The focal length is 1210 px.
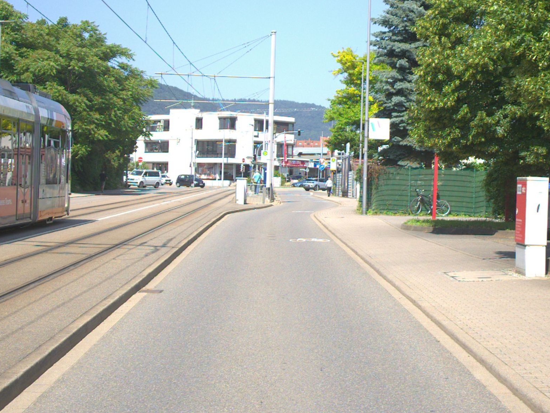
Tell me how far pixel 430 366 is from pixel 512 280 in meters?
7.32

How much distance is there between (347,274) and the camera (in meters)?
19.1

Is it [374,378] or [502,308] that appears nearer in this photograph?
[374,378]

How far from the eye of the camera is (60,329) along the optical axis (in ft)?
36.2

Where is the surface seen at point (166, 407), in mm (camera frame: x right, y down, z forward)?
(-724, 1331, 8107)

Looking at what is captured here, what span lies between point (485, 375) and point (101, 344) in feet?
11.6

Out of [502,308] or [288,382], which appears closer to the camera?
[288,382]

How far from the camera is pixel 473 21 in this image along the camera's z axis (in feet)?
104

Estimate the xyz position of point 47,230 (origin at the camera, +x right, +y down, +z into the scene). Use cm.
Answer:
(-519, 54, 2774)

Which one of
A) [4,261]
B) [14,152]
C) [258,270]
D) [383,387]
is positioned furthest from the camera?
[14,152]

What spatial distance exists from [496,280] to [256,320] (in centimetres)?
537

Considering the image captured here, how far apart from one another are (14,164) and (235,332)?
14.0 metres

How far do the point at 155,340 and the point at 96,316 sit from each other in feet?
3.34

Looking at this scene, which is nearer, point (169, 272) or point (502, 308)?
point (502, 308)

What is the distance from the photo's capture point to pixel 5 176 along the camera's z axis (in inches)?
969

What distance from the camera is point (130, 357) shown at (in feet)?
34.0

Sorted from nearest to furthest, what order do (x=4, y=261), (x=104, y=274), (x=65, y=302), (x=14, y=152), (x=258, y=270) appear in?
(x=65, y=302)
(x=104, y=274)
(x=4, y=261)
(x=258, y=270)
(x=14, y=152)

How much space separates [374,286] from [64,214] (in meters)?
15.8

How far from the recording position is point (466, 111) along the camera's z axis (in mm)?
29472

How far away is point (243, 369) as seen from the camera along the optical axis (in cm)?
973

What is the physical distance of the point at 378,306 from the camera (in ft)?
48.0

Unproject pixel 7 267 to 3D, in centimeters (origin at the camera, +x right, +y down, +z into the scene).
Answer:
(-384, 86, 1743)

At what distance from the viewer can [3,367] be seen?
350 inches
